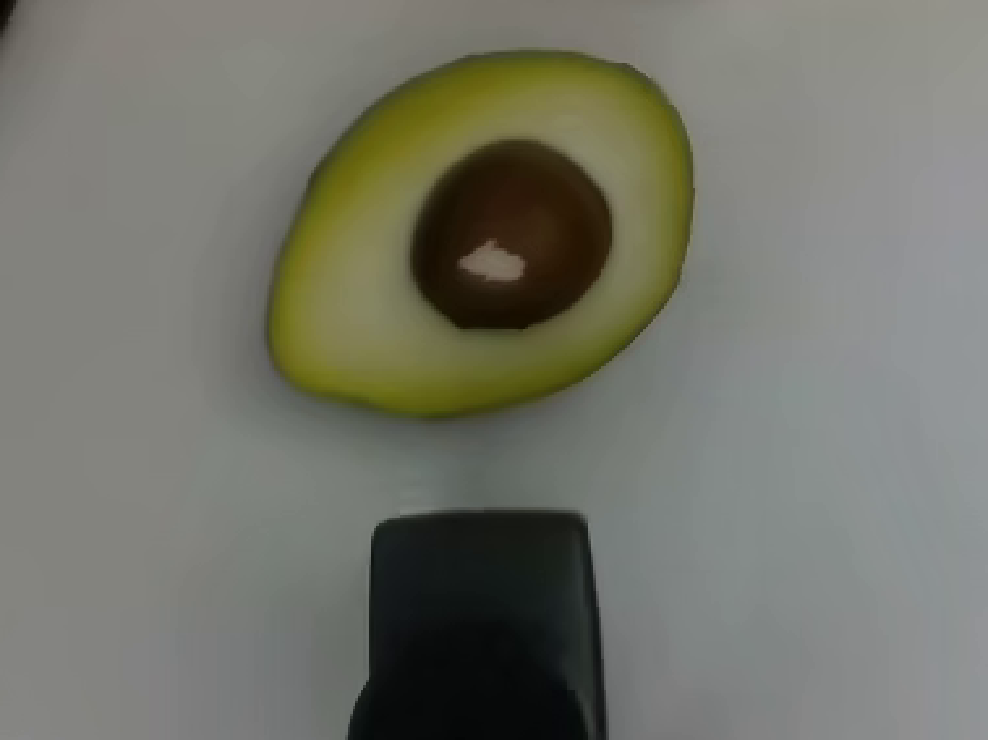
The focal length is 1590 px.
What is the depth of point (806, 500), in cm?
34.1
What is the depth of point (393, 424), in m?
0.334
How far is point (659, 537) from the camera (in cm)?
33.8
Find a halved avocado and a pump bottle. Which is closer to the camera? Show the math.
Halved avocado: at (482, 231), depth ≈ 29.0 cm
Pump bottle: at (482, 725), depth ≈ 20.0 cm
Compare the depths: 20.0 < 29.0
Closer to the camera: pump bottle
